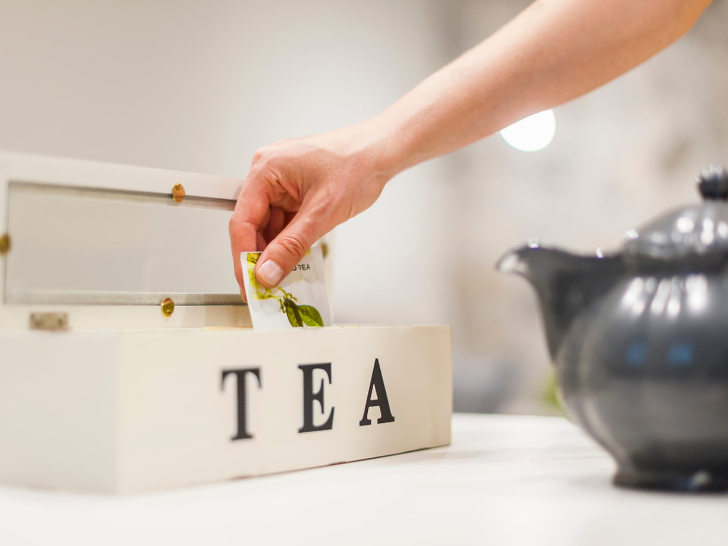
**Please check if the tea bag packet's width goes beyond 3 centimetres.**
Yes

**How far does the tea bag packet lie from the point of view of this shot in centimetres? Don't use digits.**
Seventy-nine centimetres

